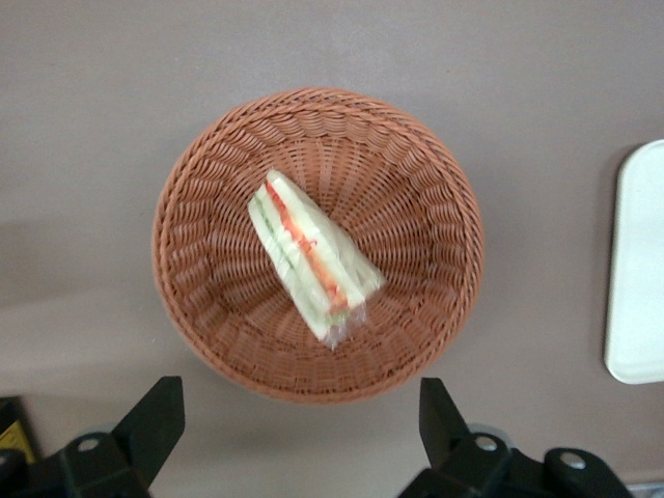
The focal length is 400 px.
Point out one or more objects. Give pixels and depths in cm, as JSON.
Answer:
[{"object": "sandwich", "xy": [312, 260], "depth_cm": 30.7}, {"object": "tray", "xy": [635, 270], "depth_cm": 41.6}]

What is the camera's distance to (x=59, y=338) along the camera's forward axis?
0.435 m

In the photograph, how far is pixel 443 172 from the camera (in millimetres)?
326

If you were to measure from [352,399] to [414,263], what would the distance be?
148 millimetres

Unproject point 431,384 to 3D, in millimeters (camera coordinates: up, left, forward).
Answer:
(-44, -33, 137)

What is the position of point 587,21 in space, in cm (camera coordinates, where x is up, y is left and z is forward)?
(20.3, -22.0, 34.9)

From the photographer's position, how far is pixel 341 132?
0.355 meters

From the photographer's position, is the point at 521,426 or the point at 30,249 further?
the point at 521,426

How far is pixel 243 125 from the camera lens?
12.52 inches

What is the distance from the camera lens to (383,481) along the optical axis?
0.499 metres

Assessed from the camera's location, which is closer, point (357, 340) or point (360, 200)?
point (360, 200)

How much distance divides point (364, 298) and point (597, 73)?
30.1cm

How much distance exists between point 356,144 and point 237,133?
0.107m

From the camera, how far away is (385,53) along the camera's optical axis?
1.164 feet

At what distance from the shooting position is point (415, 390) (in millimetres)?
459

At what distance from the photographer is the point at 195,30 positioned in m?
0.348

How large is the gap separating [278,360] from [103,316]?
0.639ft

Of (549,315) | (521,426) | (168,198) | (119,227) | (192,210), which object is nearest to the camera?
(168,198)
